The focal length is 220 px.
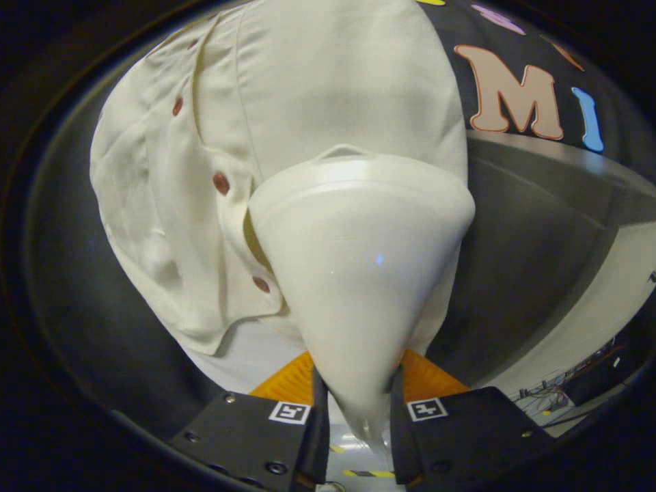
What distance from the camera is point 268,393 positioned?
76 mm

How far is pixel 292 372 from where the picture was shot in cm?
9.9

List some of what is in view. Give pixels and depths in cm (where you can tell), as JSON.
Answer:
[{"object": "small square black-and-white marker tag", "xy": [426, 409], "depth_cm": 5.0}, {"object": "garment steamer", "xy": [357, 273]}, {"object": "cream button-front shirt", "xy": [302, 102]}]

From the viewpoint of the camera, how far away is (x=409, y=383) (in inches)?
3.06

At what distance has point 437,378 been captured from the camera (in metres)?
0.077

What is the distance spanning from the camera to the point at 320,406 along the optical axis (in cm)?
6.8

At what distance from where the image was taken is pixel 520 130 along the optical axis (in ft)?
0.916

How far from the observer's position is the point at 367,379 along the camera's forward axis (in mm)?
84
